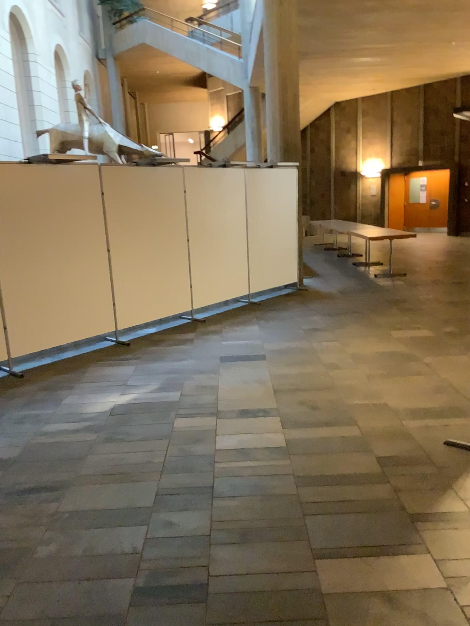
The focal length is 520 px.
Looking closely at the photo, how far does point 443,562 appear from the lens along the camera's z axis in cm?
218

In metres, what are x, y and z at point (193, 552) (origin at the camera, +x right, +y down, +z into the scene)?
(-0.18, 1.09, 2.31)

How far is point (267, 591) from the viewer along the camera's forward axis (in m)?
2.06

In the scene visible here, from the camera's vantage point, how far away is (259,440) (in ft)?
11.0

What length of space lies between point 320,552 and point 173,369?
110 inches

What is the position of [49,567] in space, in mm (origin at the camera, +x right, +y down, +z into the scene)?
(-803, 1135, 2262)

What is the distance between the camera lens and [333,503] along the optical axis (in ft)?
8.59

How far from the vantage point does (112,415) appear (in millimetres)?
3818

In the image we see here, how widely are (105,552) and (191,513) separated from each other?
45 centimetres

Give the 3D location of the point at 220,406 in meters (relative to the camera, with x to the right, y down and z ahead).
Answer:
(-0.10, 0.76, 3.95)

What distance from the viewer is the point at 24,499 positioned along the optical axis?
2809 mm

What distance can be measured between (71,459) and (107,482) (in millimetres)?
400

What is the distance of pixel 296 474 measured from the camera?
2912 mm

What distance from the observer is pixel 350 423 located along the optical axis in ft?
11.6

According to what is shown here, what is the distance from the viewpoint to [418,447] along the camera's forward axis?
10.3 feet
